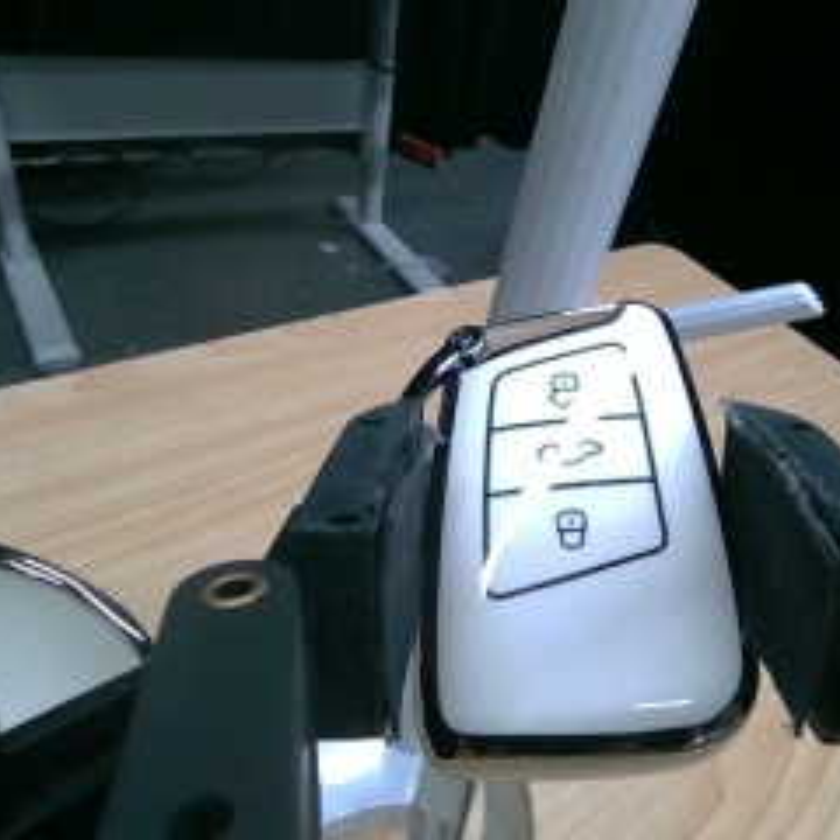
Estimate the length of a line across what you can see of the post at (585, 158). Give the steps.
Actual span: about 1.9 cm
Opposite edges: (534, 140), (636, 176)
Apparent span = sqrt((636 - 534)^2 + (176 - 140)^2) = 108 px
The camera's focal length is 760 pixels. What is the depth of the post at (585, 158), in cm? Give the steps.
Distance from the camera = focal length * actual span / apparent span = 760 * 1.9 / 108 = 13.4 cm
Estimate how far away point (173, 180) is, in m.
1.836
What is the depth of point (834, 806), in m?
0.299
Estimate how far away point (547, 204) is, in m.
0.139
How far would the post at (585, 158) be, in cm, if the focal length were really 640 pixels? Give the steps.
Distance from the camera = focal length * actual span / apparent span = 640 * 1.9 / 108 = 11.3 cm
